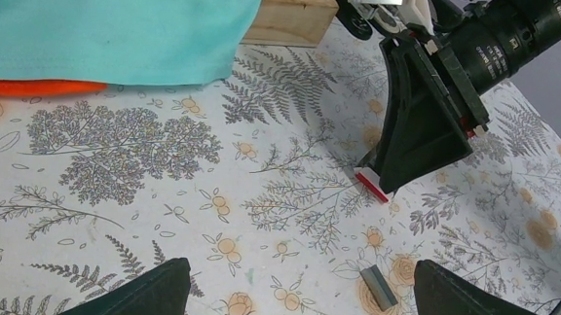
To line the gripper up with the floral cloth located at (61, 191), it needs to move 0.154 m to the left.
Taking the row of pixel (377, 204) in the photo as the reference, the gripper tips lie below it.
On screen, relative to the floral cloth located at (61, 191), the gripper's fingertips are lower.
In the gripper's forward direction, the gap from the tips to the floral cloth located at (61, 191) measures 0.099 m.
